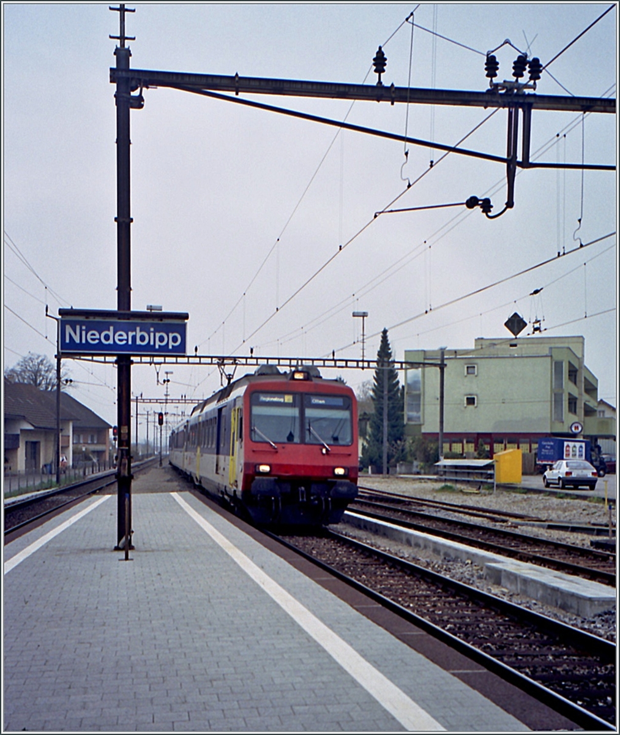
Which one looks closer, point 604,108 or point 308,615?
point 308,615

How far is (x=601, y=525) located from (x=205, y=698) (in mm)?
16535

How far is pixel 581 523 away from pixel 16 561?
14652 mm

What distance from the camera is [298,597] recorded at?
853 centimetres

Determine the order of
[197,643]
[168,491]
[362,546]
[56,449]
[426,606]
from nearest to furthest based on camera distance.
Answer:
[197,643] < [426,606] < [362,546] < [168,491] < [56,449]

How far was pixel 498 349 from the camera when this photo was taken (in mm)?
65500

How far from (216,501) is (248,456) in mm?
7952

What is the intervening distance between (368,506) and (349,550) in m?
11.7

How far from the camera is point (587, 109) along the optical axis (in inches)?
398

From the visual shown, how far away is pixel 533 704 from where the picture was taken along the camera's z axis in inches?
209

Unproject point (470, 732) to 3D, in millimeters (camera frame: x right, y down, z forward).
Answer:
(932, 2117, 4660)

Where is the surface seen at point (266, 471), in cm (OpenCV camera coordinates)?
(-85, 203, 1572)

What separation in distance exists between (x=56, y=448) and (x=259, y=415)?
2700cm

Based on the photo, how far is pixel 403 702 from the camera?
16.7ft

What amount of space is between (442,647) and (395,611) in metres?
1.70

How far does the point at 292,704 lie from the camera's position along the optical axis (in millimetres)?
5023

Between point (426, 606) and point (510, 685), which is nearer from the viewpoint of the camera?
point (510, 685)

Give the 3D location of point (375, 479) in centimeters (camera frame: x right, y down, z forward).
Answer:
(381, 653, 4662)

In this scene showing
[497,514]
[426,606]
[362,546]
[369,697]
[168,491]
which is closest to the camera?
[369,697]

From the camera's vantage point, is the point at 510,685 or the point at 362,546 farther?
the point at 362,546

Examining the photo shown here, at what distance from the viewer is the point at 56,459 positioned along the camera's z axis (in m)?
40.6

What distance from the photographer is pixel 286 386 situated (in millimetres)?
16375

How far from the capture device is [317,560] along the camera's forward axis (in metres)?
11.9
